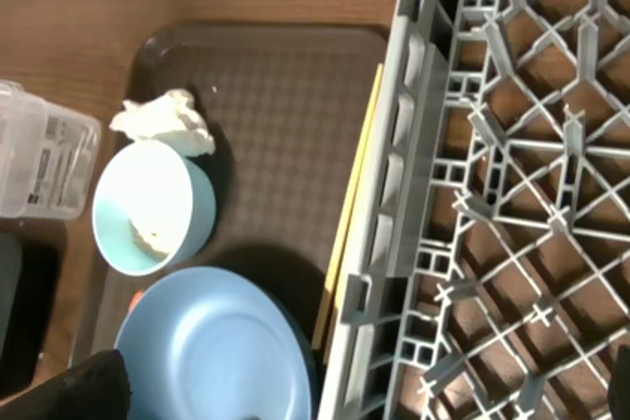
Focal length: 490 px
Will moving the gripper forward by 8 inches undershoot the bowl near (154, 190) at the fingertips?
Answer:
yes
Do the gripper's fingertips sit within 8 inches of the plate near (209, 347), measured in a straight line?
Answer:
no
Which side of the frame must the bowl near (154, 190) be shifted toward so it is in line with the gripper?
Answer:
right
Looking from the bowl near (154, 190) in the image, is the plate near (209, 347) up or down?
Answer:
down
